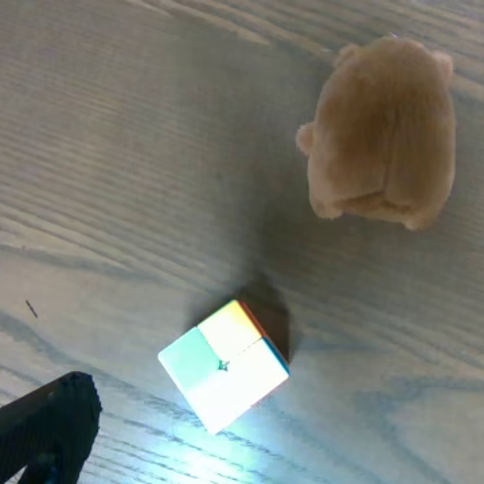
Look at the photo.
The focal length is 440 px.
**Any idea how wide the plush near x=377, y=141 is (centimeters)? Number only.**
7.7

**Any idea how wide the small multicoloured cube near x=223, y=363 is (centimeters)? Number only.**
5.0

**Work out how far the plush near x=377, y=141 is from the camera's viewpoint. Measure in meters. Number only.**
0.223

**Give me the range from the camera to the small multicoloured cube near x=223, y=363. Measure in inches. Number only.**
8.8

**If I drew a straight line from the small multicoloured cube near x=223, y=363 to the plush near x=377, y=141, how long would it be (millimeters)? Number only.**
137

